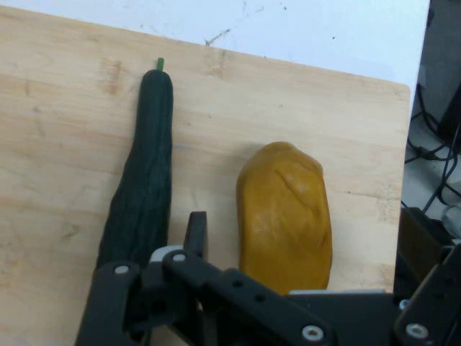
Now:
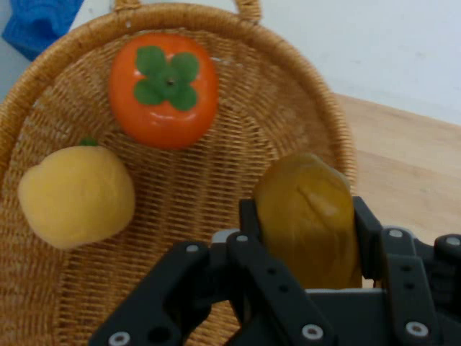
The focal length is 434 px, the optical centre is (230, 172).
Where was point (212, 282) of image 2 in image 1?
moved
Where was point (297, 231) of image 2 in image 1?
moved
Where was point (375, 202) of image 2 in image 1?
out of view
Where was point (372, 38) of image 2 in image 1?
out of view
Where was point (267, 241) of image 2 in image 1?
moved
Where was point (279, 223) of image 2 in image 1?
moved
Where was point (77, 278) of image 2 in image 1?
out of view
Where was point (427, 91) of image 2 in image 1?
out of view
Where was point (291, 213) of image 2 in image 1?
moved
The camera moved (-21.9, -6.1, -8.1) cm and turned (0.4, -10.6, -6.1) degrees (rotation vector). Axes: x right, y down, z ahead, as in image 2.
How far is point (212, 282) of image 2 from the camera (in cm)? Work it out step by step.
Match in image 1: it moved, so can't triangulate
Estimated depth ≈ 14.2 cm
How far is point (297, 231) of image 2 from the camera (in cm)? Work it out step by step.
Match in image 1: it moved, so can't triangulate
Estimated depth ≈ 16.7 cm
